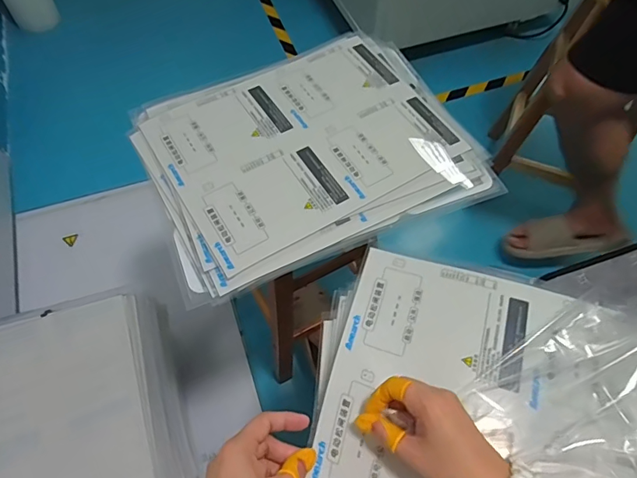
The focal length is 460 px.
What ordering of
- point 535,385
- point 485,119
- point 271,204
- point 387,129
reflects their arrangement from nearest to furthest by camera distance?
1. point 535,385
2. point 271,204
3. point 387,129
4. point 485,119

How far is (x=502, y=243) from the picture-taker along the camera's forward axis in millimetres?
1233

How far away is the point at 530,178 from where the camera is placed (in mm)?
1186

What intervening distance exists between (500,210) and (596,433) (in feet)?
2.79

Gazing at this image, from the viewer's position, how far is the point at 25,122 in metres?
1.68

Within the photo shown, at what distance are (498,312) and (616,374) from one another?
12.1cm

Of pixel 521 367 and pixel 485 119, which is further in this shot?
pixel 485 119

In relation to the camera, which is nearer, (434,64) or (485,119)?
(485,119)

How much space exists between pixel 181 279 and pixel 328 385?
0.21 meters

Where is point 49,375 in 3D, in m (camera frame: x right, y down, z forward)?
(-0.537, 0.272, 0.910)

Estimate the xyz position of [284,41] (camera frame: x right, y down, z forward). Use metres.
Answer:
(-0.131, -0.752, 1.731)

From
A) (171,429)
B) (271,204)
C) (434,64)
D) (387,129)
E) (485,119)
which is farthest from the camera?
(434,64)

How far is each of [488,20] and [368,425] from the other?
1699 mm

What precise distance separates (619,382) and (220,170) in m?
0.50

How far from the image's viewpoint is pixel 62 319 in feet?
2.89

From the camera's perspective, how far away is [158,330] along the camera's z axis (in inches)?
36.16

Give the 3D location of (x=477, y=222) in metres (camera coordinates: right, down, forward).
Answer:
(0.422, -0.043, 1.208)

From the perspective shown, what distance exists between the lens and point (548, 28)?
172.9 centimetres

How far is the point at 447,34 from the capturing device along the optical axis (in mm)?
1664

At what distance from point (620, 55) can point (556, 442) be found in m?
0.78

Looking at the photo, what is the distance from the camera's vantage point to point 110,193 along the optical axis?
1.39 metres

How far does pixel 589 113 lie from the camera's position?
31.28 inches
